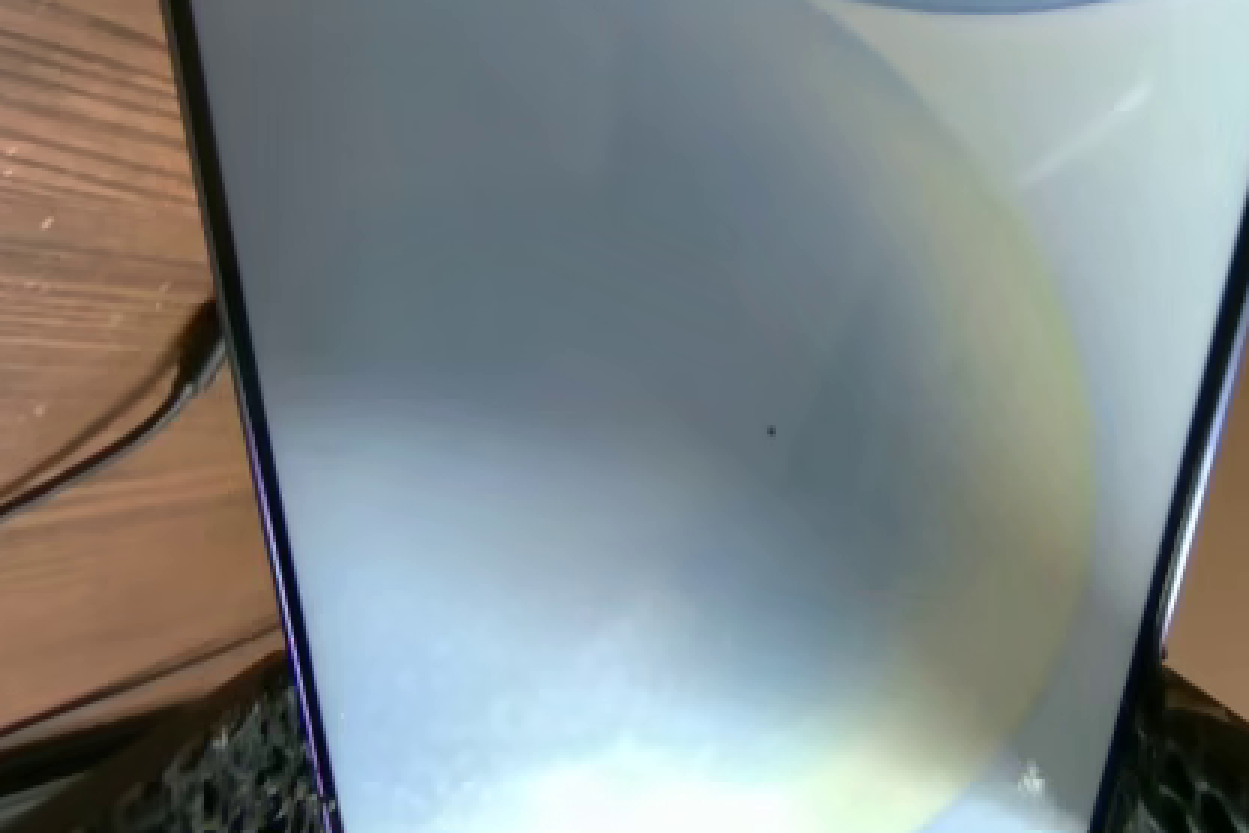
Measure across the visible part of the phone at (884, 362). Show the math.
Physical size ≈ 7.5 cm
Opposite edges: (235, 362), (1235, 362)
Size in the image = 1235 - 235 = 1000 px
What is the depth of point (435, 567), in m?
0.081
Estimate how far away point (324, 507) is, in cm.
7.9
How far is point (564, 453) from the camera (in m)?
0.076
